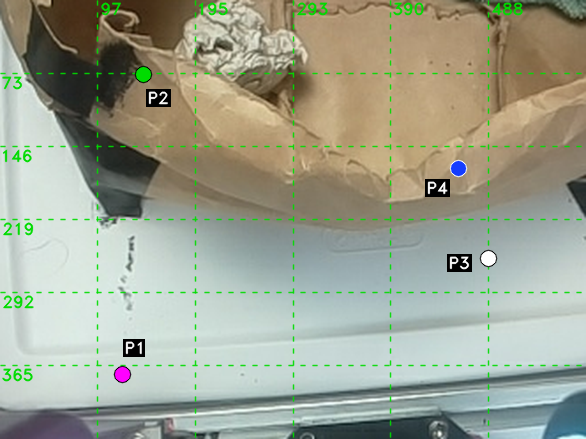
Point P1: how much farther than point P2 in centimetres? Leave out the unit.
11.7

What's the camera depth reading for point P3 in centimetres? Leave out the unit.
27.8

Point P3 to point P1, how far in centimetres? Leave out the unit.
18.6

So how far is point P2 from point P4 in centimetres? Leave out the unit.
8.9

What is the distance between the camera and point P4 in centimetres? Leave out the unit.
15.3

